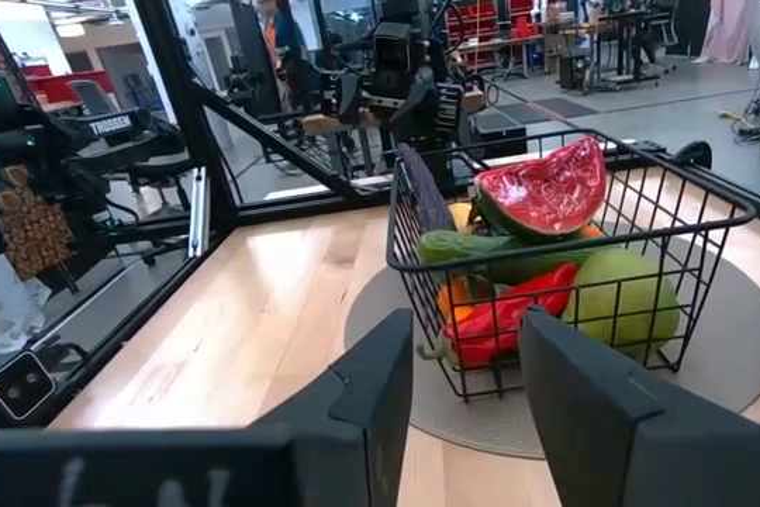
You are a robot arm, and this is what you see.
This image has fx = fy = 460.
**Say whether the arm needs to shift left or right to align with the red watermelon slice @ (539, 195).**
right

**The red pepper @ (477, 347) and the green cucumber @ (446, 245), which one is more close to the robot fingers?**
red pepper

**Give the depth of the red watermelon slice @ (539, 195) relative to the camera. (in millimetres) Leave out the unit.**
369

